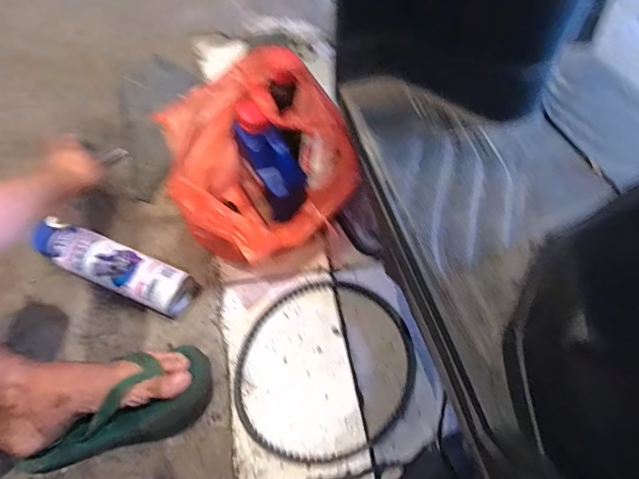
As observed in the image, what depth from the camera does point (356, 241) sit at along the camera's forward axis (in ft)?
2.37

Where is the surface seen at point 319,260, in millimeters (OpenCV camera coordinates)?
(1, 35, 708)

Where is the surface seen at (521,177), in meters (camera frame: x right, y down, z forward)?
(0.213, -0.065, 0.447)

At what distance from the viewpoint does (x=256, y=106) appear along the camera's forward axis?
600 mm

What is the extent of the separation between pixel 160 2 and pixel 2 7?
340 mm

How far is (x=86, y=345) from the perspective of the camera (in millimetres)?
601

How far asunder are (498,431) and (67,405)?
458 mm

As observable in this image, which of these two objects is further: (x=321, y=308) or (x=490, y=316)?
(x=321, y=308)

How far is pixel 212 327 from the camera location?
63.4 cm

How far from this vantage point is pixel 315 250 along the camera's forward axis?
2.357 feet

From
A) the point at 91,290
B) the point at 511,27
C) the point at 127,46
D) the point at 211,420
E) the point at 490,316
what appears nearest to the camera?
the point at 490,316

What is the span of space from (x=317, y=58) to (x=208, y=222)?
560 mm

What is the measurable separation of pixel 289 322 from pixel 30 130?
58.8cm

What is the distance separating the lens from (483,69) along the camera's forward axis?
486 millimetres

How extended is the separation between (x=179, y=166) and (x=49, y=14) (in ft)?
2.29

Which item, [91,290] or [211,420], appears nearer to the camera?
[211,420]

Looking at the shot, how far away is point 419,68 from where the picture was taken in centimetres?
51.9

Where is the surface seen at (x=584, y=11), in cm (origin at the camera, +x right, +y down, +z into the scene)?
(26.5, -22.8, 42.2)

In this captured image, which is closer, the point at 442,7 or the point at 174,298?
the point at 442,7

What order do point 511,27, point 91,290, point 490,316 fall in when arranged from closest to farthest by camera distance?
point 490,316 → point 511,27 → point 91,290

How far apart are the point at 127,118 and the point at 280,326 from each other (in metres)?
0.48

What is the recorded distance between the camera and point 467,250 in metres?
0.39

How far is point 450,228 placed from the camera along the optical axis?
0.40 metres
